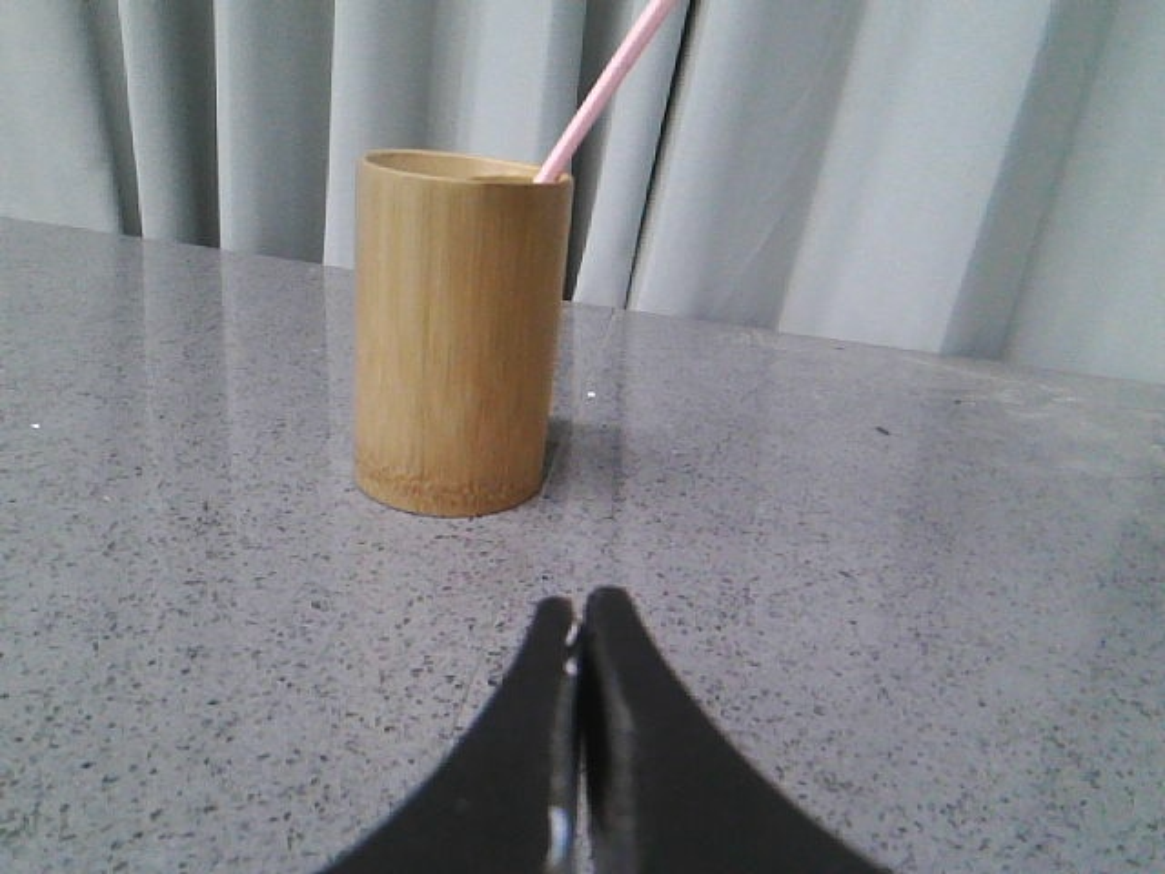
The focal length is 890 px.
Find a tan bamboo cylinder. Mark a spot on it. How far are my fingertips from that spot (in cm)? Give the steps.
Where the fingertips would meet: pixel (599, 662), depth ≈ 11.7 cm
Tan bamboo cylinder: pixel (459, 237), depth ≈ 30.4 cm
Ahead = object depth - fingertip depth = 30.4 - 11.7 = 18.7 cm
Right of the fingertips ≈ -4.3 cm
Down from the fingertips ≈ -9.2 cm
Total distance = √(ahead² + right² + down²) = √(18.7² + (-4.3)² + (-9.2)²) = 21.3 cm
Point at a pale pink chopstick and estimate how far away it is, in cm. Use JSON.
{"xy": [576, 128], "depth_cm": 34.8}
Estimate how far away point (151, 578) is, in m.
0.289
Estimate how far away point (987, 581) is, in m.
0.350
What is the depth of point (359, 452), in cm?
35.6
